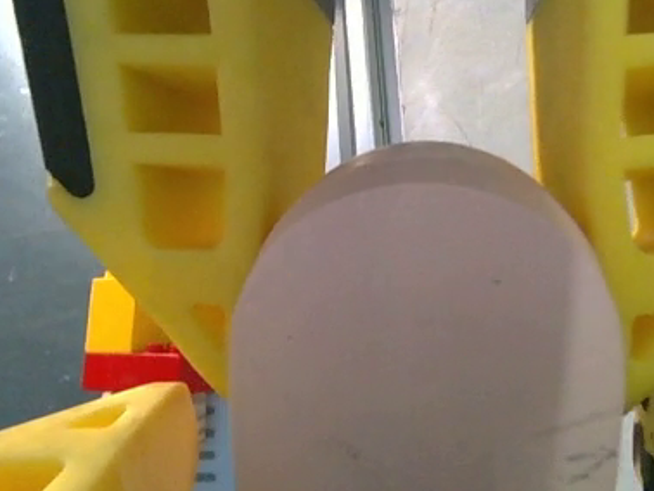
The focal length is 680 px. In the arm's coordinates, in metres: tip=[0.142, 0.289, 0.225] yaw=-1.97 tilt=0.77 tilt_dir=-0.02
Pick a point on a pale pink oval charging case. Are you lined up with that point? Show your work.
Pale pink oval charging case: pixel (424, 369)
Where the gripper would land if lowered straight down: (414, 421)
Gap right in the picture ~ 0.012 m
Gap up in the picture ~ 0.008 m
Picture right, in the arm's axes = (cos(yaw), sin(yaw)) = (cos(-1.97), sin(-1.97)) = (-0.389, -0.921)
Picture up, in the arm's axes = (-sin(yaw), cos(yaw)) = (0.921, -0.389)
Move = gap right * picture right + gap up * picture up = 0.012 * (-0.389, -0.921) + 0.008 * (0.921, -0.389) = (0.003, -0.014) m
Target = tip + move = (0.142, 0.289) + (0.003, -0.014) = (0.145, 0.275) m
Length of the move = sqrt(0.003**2 + (-0.014)**2) = 0.014 m
Lined up (within 0.02 m)? 0.014 < 0.02, so yes
